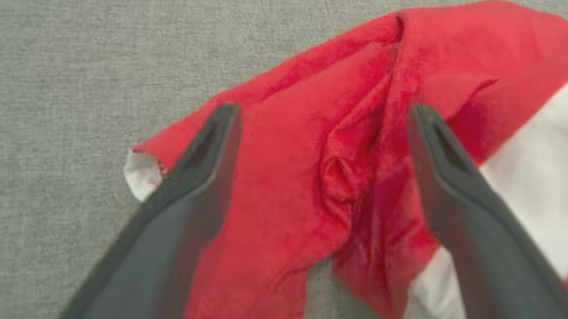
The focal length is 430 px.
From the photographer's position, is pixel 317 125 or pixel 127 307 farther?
pixel 317 125

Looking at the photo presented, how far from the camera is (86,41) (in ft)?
0.53

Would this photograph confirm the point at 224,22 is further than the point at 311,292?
Yes

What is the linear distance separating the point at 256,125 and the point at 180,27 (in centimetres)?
6.2

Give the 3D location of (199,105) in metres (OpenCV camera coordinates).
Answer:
(-0.031, -0.021, 0.159)

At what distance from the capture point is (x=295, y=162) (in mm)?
142

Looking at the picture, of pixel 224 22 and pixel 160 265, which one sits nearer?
pixel 160 265

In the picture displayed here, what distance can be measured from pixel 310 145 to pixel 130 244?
0.08m

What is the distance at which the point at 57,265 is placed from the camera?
135 millimetres

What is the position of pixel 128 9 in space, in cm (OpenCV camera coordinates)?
(-6.3, -6.1, 17.0)

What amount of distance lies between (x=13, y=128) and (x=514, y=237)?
0.493 ft

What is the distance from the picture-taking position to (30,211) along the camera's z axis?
0.14m

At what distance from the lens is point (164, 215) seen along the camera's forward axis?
3.12 inches

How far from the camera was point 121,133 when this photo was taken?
0.15 m

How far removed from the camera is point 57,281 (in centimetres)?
13.3

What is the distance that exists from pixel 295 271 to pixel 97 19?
12.2 cm

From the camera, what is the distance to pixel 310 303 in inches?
5.70
